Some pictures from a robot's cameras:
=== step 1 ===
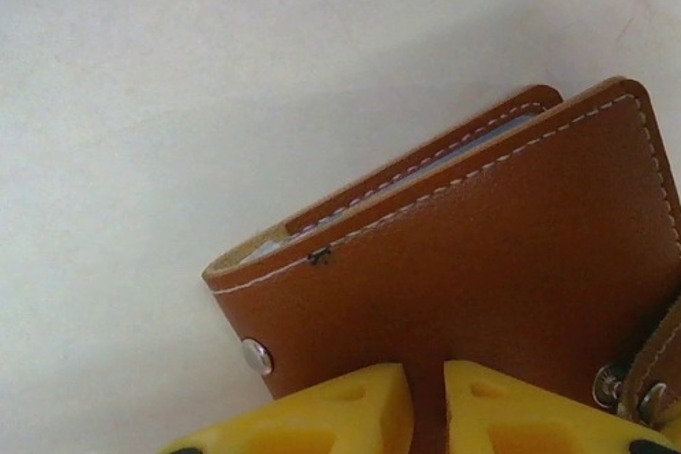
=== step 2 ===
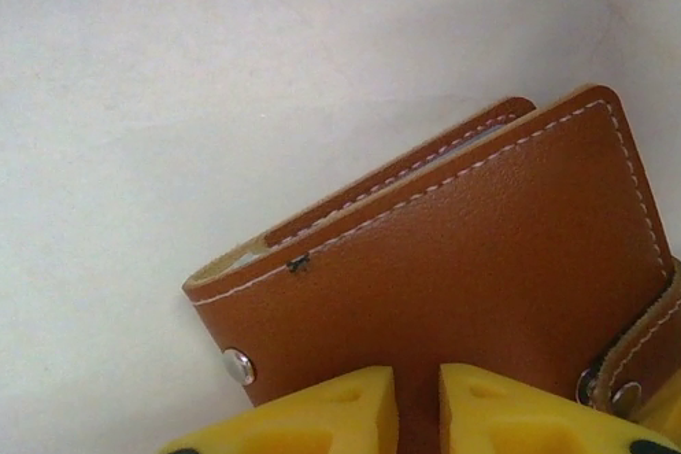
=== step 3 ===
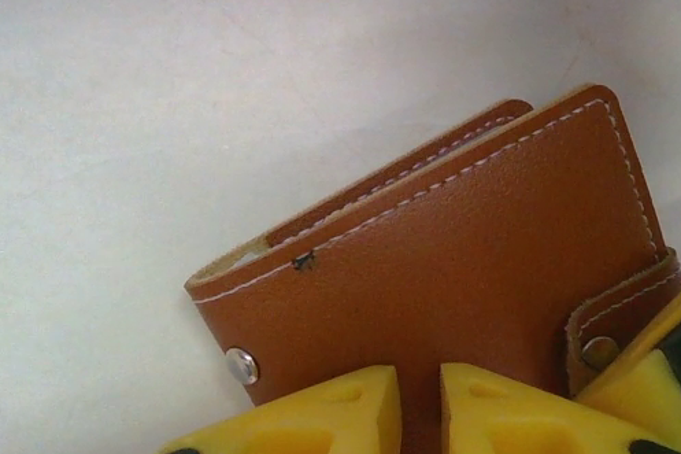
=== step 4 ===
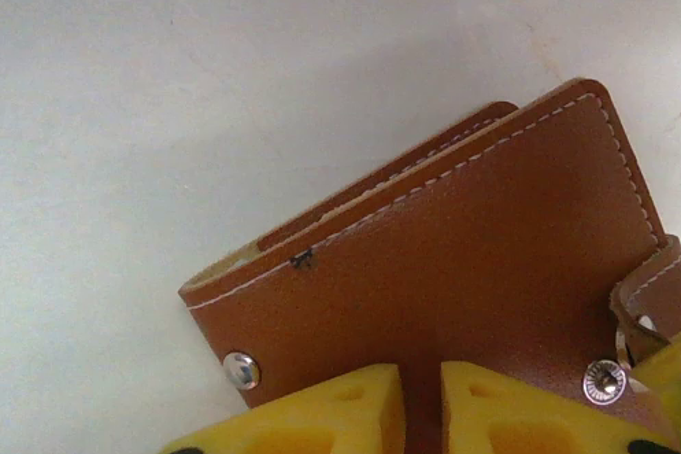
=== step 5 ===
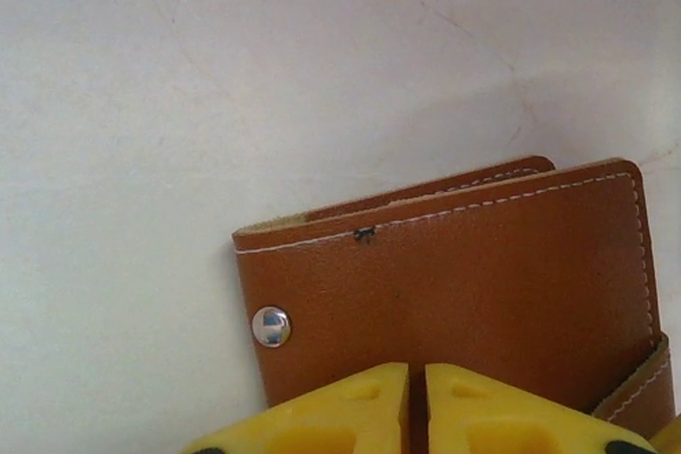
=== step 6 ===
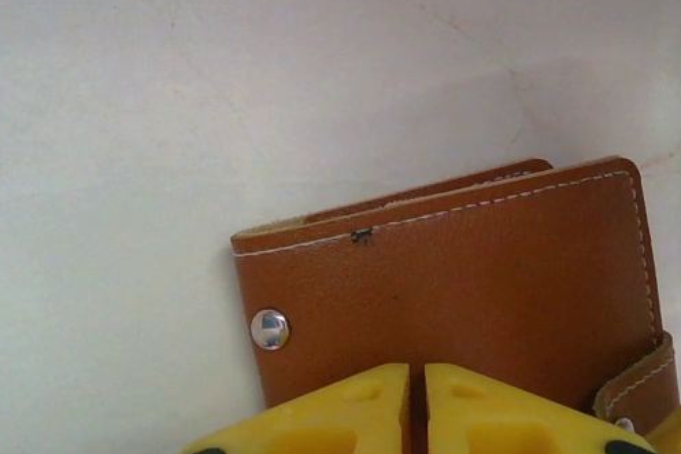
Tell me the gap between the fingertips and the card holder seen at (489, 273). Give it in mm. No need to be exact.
~24 millimeters
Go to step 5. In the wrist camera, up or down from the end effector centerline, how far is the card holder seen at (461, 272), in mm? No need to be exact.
up: 18 millimeters
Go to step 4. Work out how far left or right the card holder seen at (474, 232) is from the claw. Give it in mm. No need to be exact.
right: 10 millimeters
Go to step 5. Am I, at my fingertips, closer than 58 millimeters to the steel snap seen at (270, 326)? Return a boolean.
true
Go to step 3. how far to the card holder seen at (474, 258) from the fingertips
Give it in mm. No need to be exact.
~25 millimeters
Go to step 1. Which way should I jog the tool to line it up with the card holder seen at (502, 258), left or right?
right
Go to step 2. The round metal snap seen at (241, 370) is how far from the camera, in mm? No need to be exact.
~84 millimeters
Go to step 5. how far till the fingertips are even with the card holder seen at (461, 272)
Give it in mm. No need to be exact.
~10 millimeters
